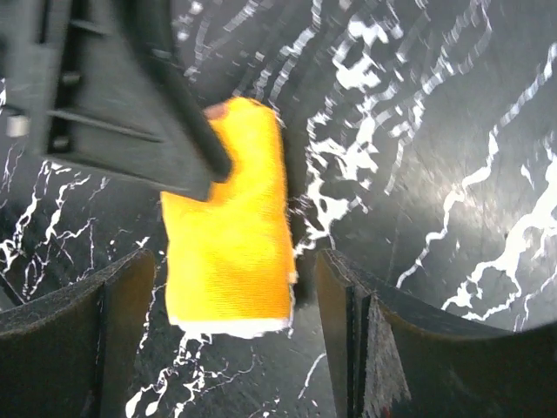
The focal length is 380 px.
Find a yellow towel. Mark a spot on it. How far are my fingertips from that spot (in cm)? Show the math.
Where the fingertips would meet: pixel (233, 256), depth ≈ 14.9 cm
Yellow towel: pixel (230, 248), depth ≈ 20.7 cm
Forward = object depth − fingertip depth = 20.7 − 14.9 = 5.8 cm
Right of the fingertips ≈ -0.5 cm
Down from the fingertips ≈ 0.2 cm
Distance = √(forward² + right² + down²) = √(5.8² + (-0.5)² + 0.2²) = 5.8 cm
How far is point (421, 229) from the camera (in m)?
0.216
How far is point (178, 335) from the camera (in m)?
0.281
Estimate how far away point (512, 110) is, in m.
0.199
